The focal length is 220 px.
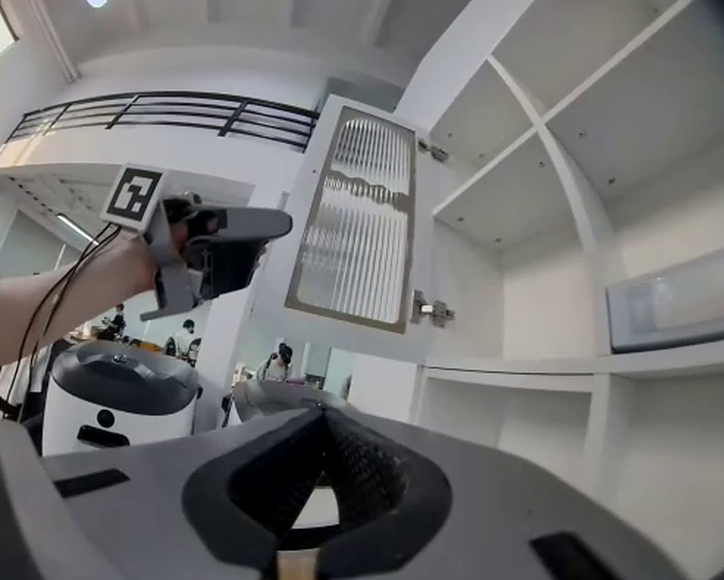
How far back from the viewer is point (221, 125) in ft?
5.416

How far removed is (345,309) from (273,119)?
8.362ft

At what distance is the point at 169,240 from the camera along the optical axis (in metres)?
0.148

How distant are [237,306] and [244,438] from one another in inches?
53.14

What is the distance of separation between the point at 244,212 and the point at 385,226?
0.294m

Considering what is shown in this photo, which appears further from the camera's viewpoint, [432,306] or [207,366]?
[207,366]

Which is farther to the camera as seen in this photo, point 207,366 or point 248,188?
point 248,188

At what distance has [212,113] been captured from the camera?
1.629 metres

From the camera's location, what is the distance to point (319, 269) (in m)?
0.366

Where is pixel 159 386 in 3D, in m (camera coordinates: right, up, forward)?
(-0.600, -0.293, 0.468)

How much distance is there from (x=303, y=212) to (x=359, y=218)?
0.107 m

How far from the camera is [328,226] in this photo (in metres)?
0.391

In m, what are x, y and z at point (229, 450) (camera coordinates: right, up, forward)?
(-0.042, -0.053, 0.055)

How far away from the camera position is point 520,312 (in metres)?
0.469

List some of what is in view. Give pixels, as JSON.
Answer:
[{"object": "shelf", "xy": [569, 366]}]

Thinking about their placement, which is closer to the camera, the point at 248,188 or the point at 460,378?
the point at 460,378

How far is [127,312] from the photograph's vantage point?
3.062 meters

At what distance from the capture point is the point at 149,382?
1.443 ft
